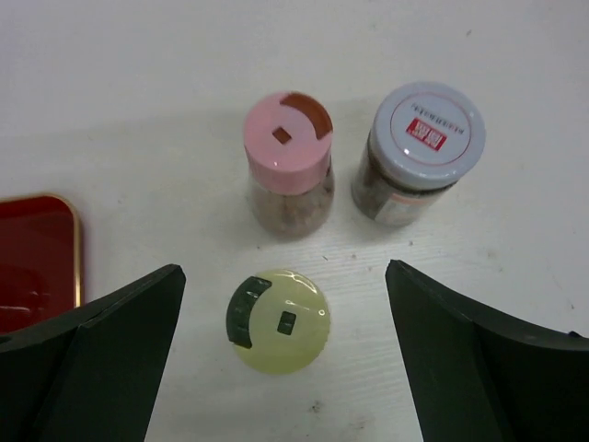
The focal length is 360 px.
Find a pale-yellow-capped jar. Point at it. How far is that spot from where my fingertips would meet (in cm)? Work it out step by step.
Where the fingertips would meet: pixel (283, 271), depth: about 14.9 cm
Pale-yellow-capped jar: pixel (278, 320), depth: about 15.9 cm
Forward = object depth - fingertip depth = 15.9 - 14.9 = 1.0 cm
Right of the fingertips: about -0.3 cm
Down from the fingertips: about 2.3 cm
Total distance = sqrt(forward^2 + right^2 + down^2) = sqrt(1.0^2 + (-0.3)^2 + 2.3^2) = 2.5 cm
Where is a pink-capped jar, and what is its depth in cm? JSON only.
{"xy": [287, 138], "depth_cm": 18.4}
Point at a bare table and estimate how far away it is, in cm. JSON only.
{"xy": [139, 83], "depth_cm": 31.8}
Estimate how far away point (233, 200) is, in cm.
28.8
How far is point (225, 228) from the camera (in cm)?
28.2
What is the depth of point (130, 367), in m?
0.102
